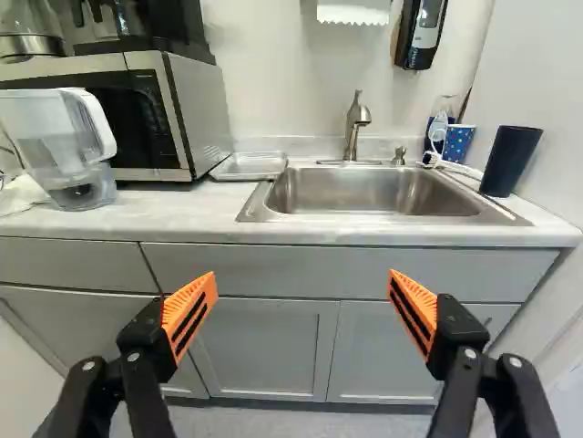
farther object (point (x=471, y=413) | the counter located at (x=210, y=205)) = counter located at (x=210, y=205)
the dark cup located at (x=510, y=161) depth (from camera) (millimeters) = 520
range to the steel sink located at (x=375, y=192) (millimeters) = 865
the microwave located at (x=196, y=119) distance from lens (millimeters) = 610
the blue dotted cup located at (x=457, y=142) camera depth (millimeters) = 755
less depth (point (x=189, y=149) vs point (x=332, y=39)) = point (x=189, y=149)
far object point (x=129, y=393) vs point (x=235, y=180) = point (x=235, y=180)
